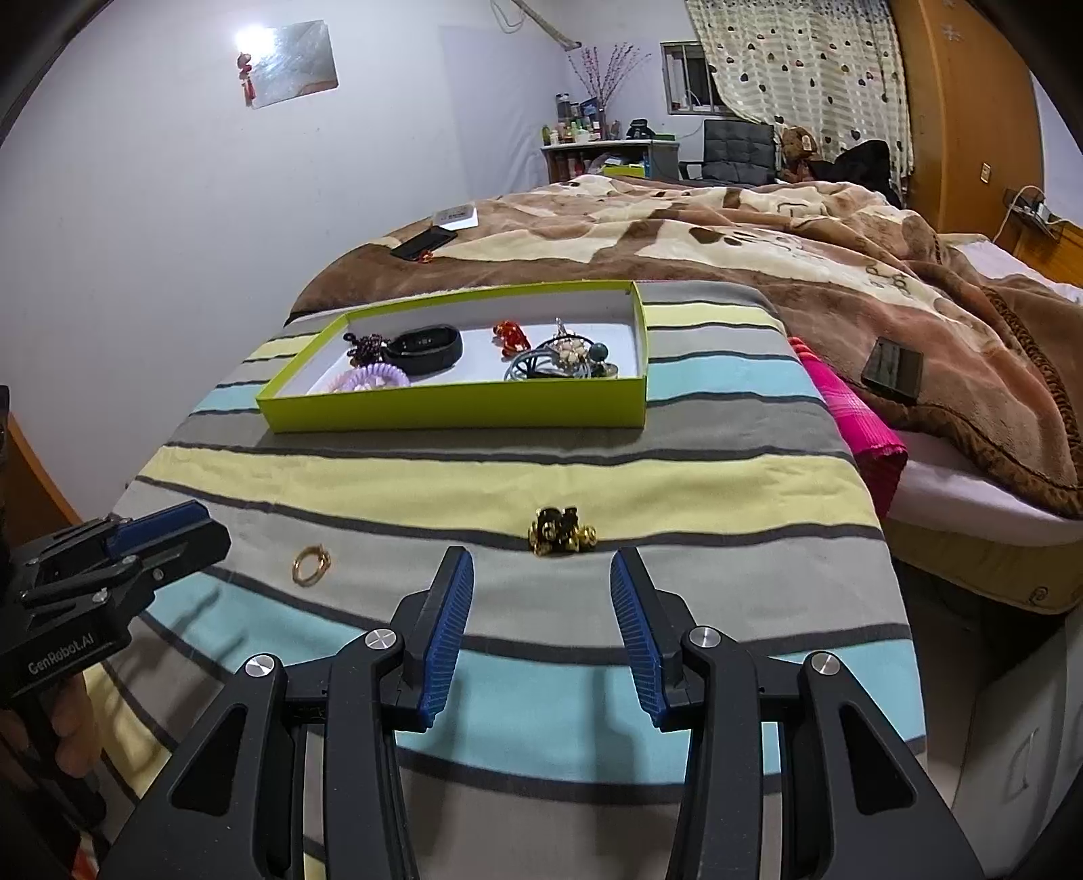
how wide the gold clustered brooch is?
1.9 centimeters.
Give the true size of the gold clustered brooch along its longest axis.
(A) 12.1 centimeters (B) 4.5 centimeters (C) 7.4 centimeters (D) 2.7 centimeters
(D)
